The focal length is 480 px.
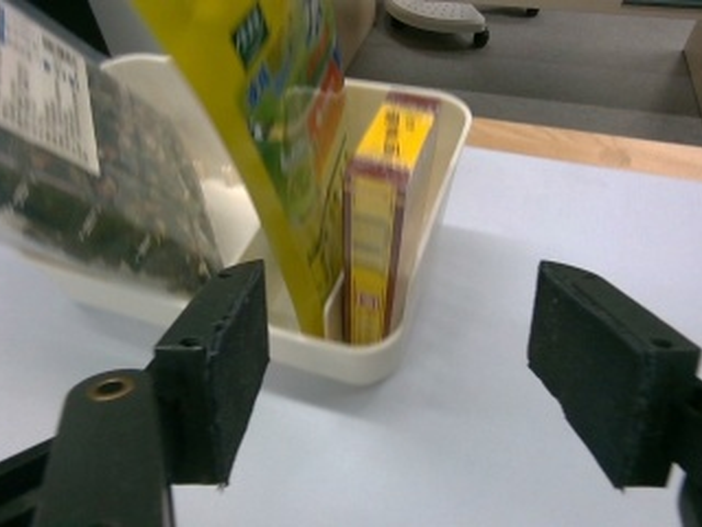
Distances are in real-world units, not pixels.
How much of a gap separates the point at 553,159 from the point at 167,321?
31.5 cm

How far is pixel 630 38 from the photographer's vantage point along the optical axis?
5.436 ft

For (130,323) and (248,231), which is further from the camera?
(248,231)

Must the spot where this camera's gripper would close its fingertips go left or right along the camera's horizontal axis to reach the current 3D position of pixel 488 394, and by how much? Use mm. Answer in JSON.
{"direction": "right", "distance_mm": 59}

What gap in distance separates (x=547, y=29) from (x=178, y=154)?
184.9 cm

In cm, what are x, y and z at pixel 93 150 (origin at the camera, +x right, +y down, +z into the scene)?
(-11.4, -5.0, 21.3)

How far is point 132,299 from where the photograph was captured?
24.6 cm

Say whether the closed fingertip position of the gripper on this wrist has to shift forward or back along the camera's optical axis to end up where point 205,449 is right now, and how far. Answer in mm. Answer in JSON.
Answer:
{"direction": "back", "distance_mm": 41}

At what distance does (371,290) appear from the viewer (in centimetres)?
20.5

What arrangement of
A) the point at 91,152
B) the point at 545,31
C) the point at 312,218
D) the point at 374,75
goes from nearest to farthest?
the point at 312,218
the point at 91,152
the point at 374,75
the point at 545,31

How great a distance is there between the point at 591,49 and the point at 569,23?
20.8 cm

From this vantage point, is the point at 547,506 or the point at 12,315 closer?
the point at 547,506

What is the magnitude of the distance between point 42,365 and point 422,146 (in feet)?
0.79

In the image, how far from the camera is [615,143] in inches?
15.43

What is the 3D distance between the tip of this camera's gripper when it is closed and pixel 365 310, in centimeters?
10.4

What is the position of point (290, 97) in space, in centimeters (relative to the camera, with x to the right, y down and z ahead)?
(-2.0, -5.4, 15.6)

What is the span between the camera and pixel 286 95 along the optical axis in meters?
0.15

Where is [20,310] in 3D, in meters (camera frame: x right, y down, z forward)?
(-0.202, 0.029, 0.293)

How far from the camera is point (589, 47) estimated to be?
164.0cm

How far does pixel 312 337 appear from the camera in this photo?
0.21 metres

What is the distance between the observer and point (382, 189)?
0.17 meters

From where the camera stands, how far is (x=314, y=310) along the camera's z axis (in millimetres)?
203

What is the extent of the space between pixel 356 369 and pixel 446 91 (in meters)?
1.46

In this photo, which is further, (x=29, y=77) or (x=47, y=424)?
(x=47, y=424)

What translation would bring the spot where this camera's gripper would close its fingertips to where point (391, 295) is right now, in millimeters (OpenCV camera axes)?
(7, 7, 90)

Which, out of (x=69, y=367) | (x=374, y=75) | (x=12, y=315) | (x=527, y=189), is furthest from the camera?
(x=374, y=75)

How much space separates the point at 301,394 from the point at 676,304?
21.7cm
